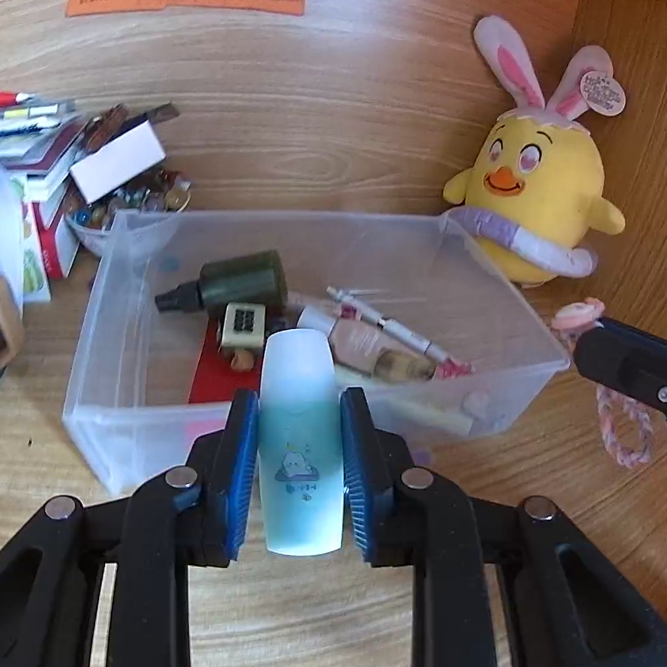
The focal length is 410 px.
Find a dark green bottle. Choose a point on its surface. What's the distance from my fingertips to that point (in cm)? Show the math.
Where the fingertips would meet: pixel (300, 405), depth ~ 13.1 cm
Dark green bottle: pixel (255, 279), depth ~ 25.9 cm
Ahead = object depth - fingertip depth = 25.9 - 13.1 = 12.8 cm
Right of the fingertips ~ -2.9 cm
Down from the fingertips ~ -4.8 cm
Total distance = sqrt(ahead**2 + right**2 + down**2) = sqrt(12.8**2 + (-2.9)**2 + (-4.8)**2) = 14.0 cm
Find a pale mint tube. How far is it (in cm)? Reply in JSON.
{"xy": [299, 424], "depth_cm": 11.2}
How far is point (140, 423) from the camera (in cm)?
14.3
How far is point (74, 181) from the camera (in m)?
0.29
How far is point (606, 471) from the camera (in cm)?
21.7
